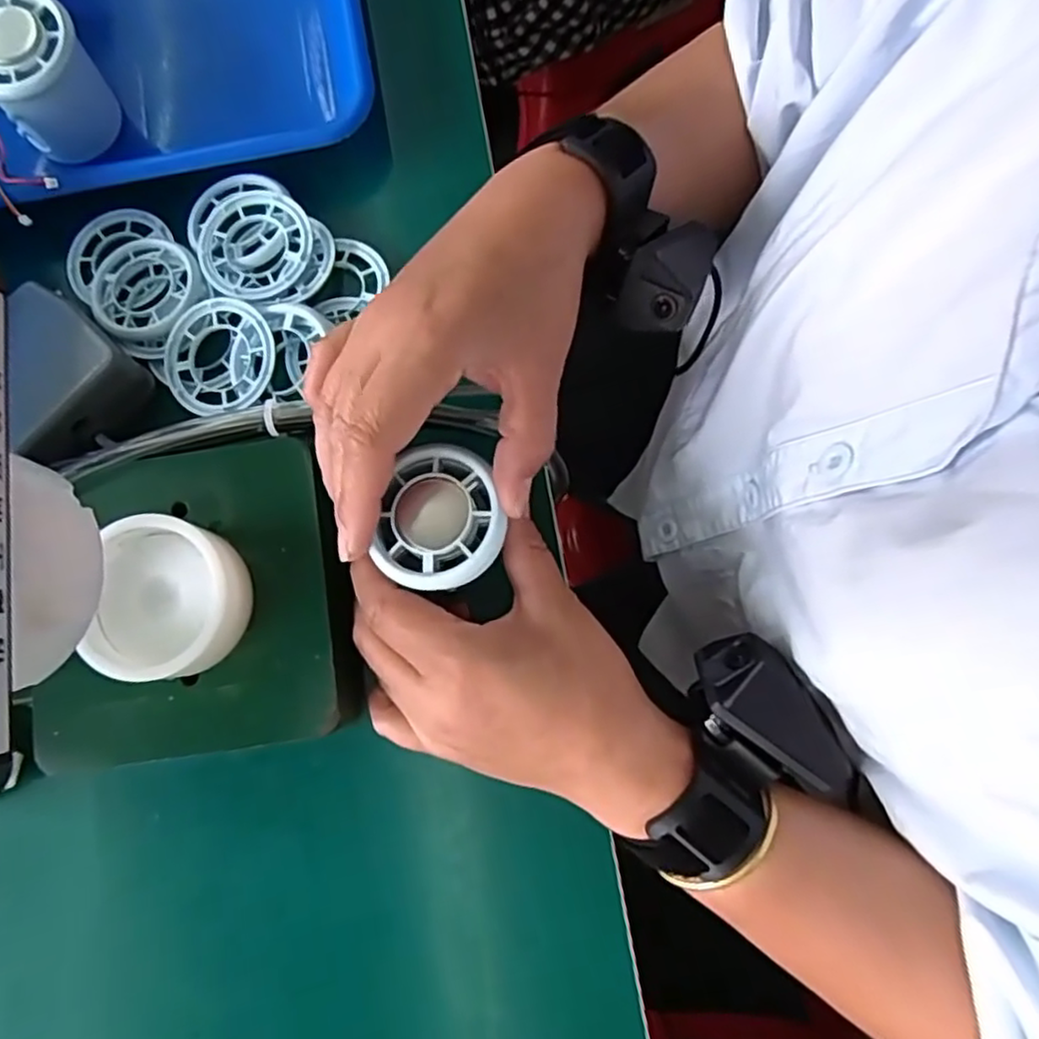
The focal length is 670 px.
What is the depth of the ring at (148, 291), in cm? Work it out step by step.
Opposite edges: (183, 246), (106, 331)
Physical span: about 5.8 cm
Span in pixels = sqrt((183 - 106)^2 + (331 - 246)^2) = 115 px
Distance = focal length * physical span / span in pixels = 670 * 5.8 / 115 = 33.8 cm
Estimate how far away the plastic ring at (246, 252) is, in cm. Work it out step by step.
Opposite edges: (194, 246), (312, 246)
Physical span: about 5.9 cm
Span in pixels = 312 - 194 = 118 px
Distance = focal length * physical span / span in pixels = 670 * 5.9 / 118 = 33.5 cm
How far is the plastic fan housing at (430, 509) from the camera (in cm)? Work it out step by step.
Opposite edges: (437, 444), (437, 592)
Physical span: about 5.7 cm
Span in pixels = 592 - 444 = 148 px
Distance = focal length * physical span / span in pixels = 670 * 5.7 / 148 = 25.8 cm
